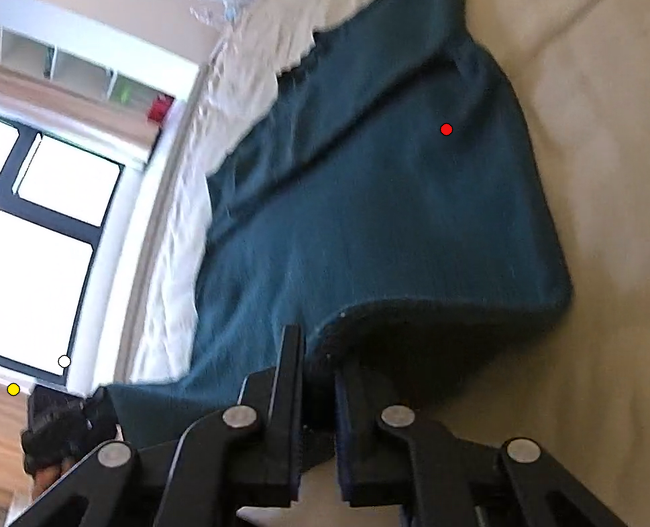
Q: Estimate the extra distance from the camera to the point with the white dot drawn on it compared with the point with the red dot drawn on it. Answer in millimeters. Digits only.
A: 1781
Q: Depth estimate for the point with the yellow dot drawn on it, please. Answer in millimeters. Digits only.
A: 1652
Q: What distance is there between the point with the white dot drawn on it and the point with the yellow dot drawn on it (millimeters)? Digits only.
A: 405
